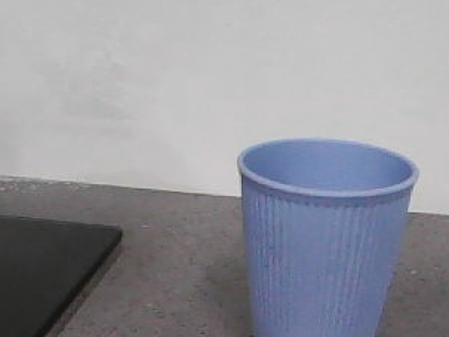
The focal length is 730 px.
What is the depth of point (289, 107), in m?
0.56
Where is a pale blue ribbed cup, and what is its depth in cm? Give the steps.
Position in the image: (326, 263)
Endpoints: (248, 271), (397, 257)
Apparent size = sqrt((397 - 248)^2 + (271 - 257)^2) = 150 px
Physical size: about 6.7 cm
Distance from the camera = focal length * physical size / apparent size = 730 * 6.7 / 150 = 32.6 cm
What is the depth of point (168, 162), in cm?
59.8
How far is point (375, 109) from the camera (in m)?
0.55
